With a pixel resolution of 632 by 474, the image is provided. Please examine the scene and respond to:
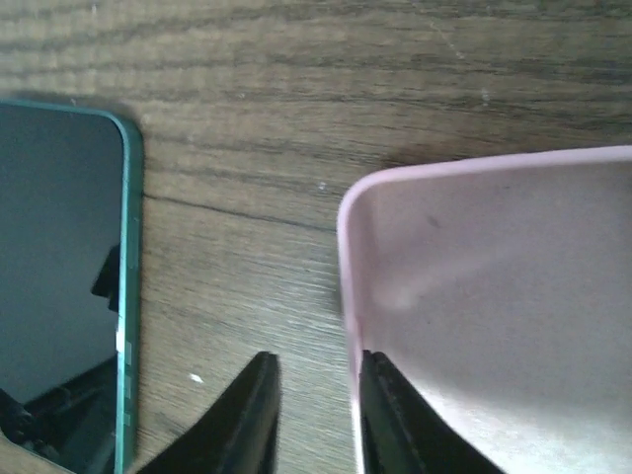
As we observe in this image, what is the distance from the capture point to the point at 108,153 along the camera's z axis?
0.13 meters

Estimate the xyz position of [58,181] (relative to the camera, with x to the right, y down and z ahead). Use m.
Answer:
(-0.091, -0.020, 0.137)

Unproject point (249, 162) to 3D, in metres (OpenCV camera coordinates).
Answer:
(-0.020, -0.023, 0.118)

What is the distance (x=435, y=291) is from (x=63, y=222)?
131mm

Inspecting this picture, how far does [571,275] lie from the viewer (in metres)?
0.09

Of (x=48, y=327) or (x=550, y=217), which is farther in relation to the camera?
(x=48, y=327)

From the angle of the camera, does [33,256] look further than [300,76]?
Yes

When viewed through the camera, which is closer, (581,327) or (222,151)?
(581,327)

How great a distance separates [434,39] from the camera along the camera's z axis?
94 mm

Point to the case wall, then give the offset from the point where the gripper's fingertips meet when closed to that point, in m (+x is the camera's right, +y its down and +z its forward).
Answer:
(494, 296), offset (0.046, -0.019, 0.005)

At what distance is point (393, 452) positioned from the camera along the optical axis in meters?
0.06

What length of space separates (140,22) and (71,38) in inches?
1.21

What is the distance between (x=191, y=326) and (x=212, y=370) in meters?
0.02

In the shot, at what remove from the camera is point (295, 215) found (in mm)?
116

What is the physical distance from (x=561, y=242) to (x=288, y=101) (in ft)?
0.26

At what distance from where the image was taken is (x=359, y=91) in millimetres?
103

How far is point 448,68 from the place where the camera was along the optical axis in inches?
3.73

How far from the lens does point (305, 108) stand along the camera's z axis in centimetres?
10.9
